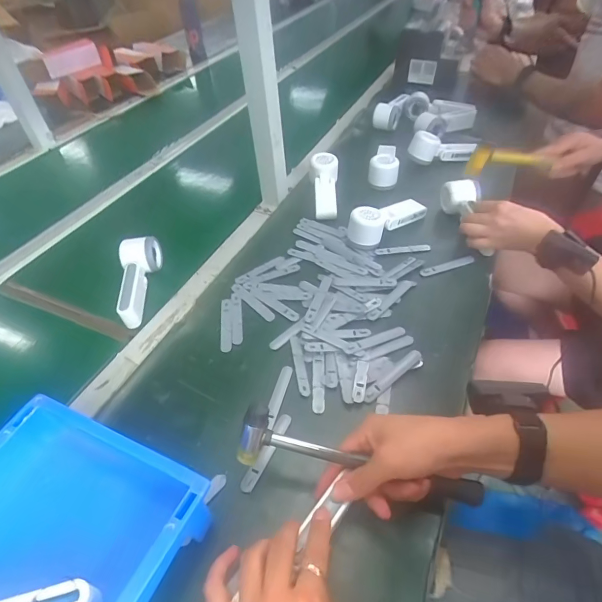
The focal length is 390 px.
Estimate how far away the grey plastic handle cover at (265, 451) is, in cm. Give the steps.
Endpoints: (288, 414), (243, 493)
True span ~ 10.3 cm
Span in the image = sqrt((288 - 243)**2 + (493 - 414)**2) = 91 px
Depth = focal length * true span / span in the image = 390 * 10.3 / 91 = 44.1 cm
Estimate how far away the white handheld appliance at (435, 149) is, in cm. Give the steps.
Endpoints: (409, 144), (469, 158)
True span ~ 13.1 cm
Span in the image = sqrt((469 - 409)**2 + (158 - 144)**2) = 62 px
Depth = focal length * true span / span in the image = 390 * 13.1 / 62 = 82.4 cm
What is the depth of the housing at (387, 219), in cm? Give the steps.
Endpoints: (347, 226), (425, 214)
True span ~ 13.8 cm
Span in the image = sqrt((425 - 347)**2 + (226 - 214)**2) = 79 px
Depth = focal length * true span / span in the image = 390 * 13.8 / 79 = 68.1 cm
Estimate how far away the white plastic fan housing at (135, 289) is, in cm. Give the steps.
Endpoints: (141, 237), (136, 329)
True span ~ 14.4 cm
Span in the image = sqrt((141 - 136)**2 + (329 - 237)**2) = 92 px
Depth = focal length * true span / span in the image = 390 * 14.4 / 92 = 61.0 cm
